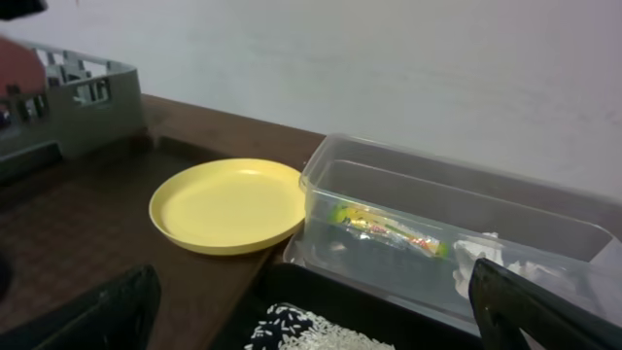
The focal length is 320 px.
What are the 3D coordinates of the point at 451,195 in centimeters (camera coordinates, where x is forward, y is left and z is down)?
(36.6, -16.7, 2.6)

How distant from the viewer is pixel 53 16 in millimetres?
685

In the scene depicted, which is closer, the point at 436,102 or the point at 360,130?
the point at 436,102

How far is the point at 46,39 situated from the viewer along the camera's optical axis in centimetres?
71.8

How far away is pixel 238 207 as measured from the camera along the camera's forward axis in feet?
1.270

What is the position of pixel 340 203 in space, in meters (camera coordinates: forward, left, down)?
(0.292, -0.030, 0.028)

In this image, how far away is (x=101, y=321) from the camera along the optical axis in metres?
0.072

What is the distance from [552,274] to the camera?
0.312 meters

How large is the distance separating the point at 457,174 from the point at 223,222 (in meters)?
0.278

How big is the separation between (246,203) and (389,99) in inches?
13.10

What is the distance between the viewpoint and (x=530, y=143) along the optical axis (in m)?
0.539

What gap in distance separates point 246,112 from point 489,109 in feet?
1.499

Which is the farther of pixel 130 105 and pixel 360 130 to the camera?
pixel 360 130

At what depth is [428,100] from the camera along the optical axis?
0.554 metres

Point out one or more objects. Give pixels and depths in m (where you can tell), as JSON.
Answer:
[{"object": "yellow plate", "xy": [231, 206], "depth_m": 0.388}, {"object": "clear tub", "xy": [466, 224]}, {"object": "green-and-orange wrapper", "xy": [390, 226], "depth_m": 0.344}]

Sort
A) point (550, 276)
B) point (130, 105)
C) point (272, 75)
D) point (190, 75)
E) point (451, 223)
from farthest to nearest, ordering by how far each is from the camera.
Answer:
point (190, 75), point (272, 75), point (130, 105), point (451, 223), point (550, 276)

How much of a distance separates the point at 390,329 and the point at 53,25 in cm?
89.5

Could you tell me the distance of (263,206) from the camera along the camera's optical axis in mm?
388
